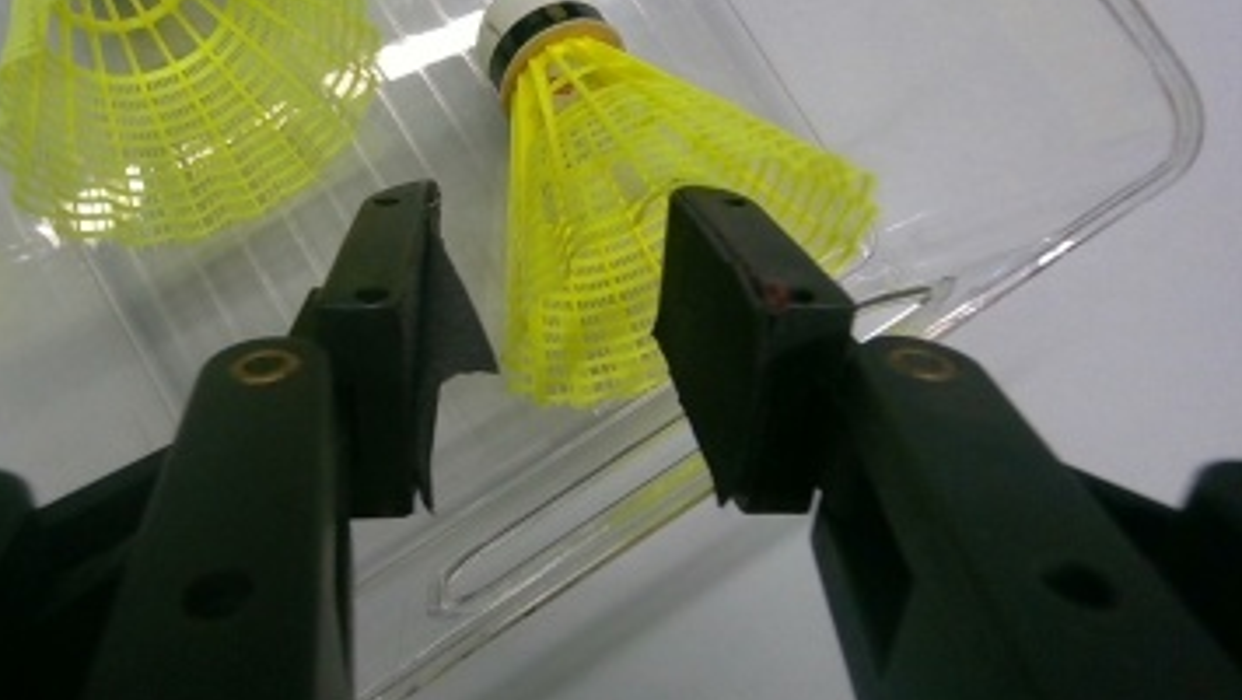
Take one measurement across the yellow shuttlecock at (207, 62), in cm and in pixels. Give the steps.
Physical size ~ 6.2 cm
Edges: (4, 54), (371, 70)
Apparent size = sqrt((371 - 4)**2 + (70 - 54)**2) = 367 px
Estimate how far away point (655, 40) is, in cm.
17.7
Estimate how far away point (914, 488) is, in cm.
6.3
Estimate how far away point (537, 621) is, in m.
0.157
